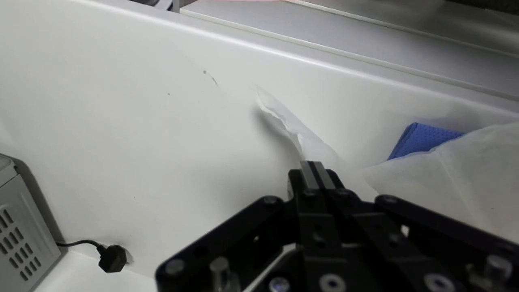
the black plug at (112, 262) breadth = 4.9 cm.
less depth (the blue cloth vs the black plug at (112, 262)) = The blue cloth.
